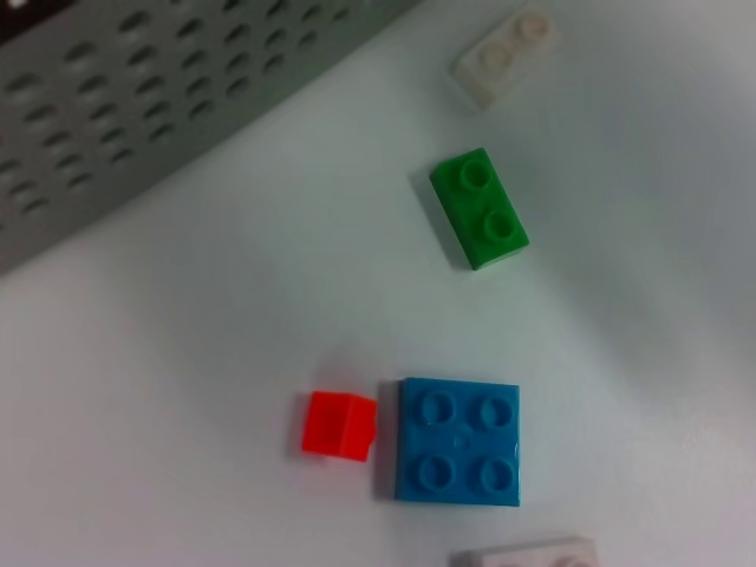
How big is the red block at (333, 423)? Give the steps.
Actual size: about 1.8 cm
Edge pixels: (307, 419), (375, 431)
Size in the image = sqrt((375 - 307)^2 + (431 - 419)^2) = 69 px
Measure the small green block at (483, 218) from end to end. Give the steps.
Actual size: about 3.1 cm
Edge pixels: (454, 157), (502, 258)
Size in the image = sqrt((502 - 454)^2 + (258 - 157)^2) = 112 px
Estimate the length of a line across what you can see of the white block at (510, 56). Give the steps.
Actual size: about 1.6 cm
Edge pixels: (489, 33), (526, 73)
Size in the image = sqrt((526 - 489)^2 + (73 - 33)^2) = 54 px
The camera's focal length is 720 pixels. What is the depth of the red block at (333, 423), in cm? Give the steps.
Distance = focal length * actual size / size in the image = 720 * 1.8 / 69 = 18.8 cm
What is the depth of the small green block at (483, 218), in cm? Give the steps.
Distance = focal length * actual size / size in the image = 720 * 3.1 / 112 = 19.9 cm
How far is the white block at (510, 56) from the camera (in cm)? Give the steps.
Distance = focal length * actual size / size in the image = 720 * 1.6 / 54 = 21.3 cm
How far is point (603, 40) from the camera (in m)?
0.229
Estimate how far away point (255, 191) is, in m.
0.200
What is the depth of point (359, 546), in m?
0.185
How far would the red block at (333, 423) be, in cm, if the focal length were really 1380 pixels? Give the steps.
Distance = focal length * actual size / size in the image = 1380 * 1.8 / 69 = 36.0 cm
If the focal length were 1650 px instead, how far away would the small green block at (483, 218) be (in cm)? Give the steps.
Distance = focal length * actual size / size in the image = 1650 * 3.1 / 112 = 45.7 cm
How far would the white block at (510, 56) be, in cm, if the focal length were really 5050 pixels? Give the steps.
Distance = focal length * actual size / size in the image = 5050 * 1.6 / 54 = 149.6 cm
